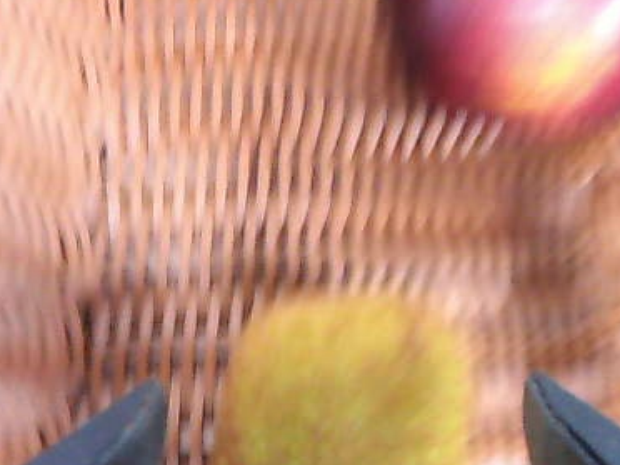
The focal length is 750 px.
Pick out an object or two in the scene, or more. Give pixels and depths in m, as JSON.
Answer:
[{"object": "golden fruit", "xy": [339, 457], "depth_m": 0.140}, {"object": "basket", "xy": [4, 235], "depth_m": 0.166}]

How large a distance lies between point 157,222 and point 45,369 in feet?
0.150

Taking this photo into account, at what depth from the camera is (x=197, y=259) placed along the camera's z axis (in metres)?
0.198

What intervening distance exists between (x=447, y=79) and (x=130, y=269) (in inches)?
3.63

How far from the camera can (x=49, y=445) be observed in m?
0.175

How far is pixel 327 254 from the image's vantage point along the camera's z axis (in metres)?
0.201

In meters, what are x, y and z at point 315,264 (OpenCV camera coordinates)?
(0.002, 0.008, 0.200)

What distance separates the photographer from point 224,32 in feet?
0.701

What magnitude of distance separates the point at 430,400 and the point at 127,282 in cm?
8.8

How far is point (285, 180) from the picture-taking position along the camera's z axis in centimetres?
20.5

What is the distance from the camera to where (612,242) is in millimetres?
197

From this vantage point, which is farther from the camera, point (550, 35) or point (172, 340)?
point (172, 340)

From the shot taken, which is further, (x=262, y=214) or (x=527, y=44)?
(x=262, y=214)

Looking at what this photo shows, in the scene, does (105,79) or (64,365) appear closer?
(64,365)

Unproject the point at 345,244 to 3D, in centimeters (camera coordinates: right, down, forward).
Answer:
(1.0, 0.3, 20.2)

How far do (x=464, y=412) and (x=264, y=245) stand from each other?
0.075 meters

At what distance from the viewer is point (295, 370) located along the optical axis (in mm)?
145

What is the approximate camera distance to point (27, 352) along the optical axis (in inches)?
6.69
